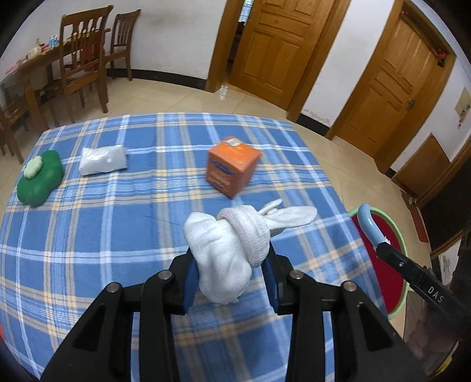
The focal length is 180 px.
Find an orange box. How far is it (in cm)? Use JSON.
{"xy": [232, 161], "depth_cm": 18.4}
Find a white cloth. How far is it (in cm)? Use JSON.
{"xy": [229, 244], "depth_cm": 9.5}
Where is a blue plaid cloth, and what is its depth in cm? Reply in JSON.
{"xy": [100, 230], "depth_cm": 15.3}
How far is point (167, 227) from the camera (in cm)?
17.7
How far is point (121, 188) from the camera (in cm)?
18.9
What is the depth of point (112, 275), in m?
0.132
